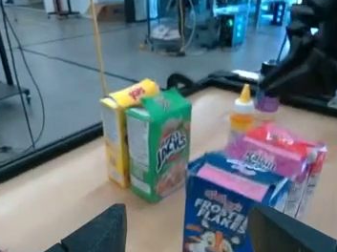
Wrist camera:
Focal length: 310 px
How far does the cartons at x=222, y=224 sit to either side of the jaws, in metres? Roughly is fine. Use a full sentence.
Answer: With respect to the gripper tips, the lateral displacement of the cartons at x=222, y=224 is 0.04 metres to the right.
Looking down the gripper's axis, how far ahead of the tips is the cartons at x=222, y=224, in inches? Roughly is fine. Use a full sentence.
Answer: In the gripper's forward direction, the gap from the tips to the cartons at x=222, y=224 measures 5 inches.
